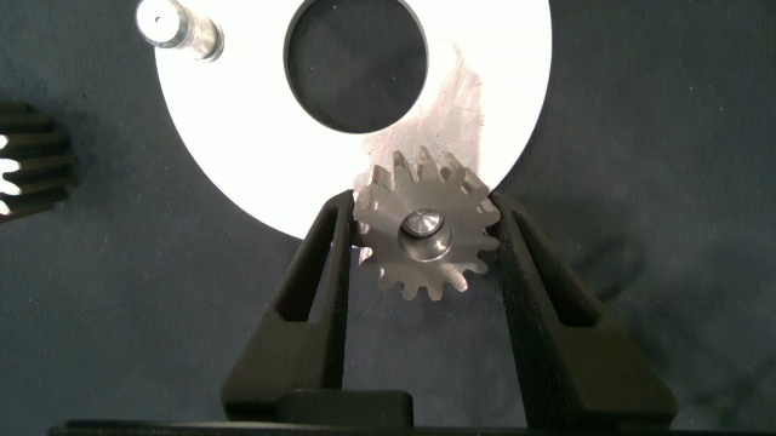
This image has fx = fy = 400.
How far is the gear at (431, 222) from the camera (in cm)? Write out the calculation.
Actual size ≈ 3.8 cm
Edge pixels: (359, 232), (498, 214)
Size in pixels = sqrt((498 - 359)^2 + (232 - 214)^2) = 140 px
Distance from the camera = focal length * actual size / size in pixels = 400 * 3.8 / 140 = 10.9 cm
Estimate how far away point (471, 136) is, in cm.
14.2
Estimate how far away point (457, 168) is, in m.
0.103
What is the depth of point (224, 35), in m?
0.131
